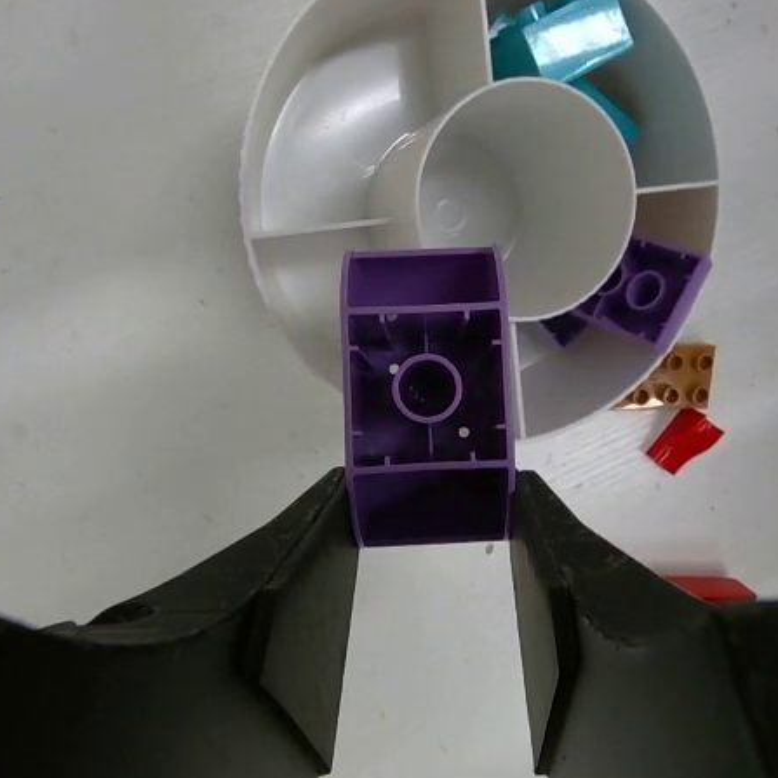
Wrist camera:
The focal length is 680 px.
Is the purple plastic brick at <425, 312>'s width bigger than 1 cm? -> Yes
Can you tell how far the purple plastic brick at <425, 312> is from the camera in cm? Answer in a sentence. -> The purple plastic brick at <425, 312> is at a depth of 13.3 cm.
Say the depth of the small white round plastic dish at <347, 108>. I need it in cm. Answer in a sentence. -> The small white round plastic dish at <347, 108> lies at roughly 26.0 cm from the camera.
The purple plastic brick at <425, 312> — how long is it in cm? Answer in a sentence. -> A ruler laid along the purple plastic brick at <425, 312> would read about 6.1 cm.
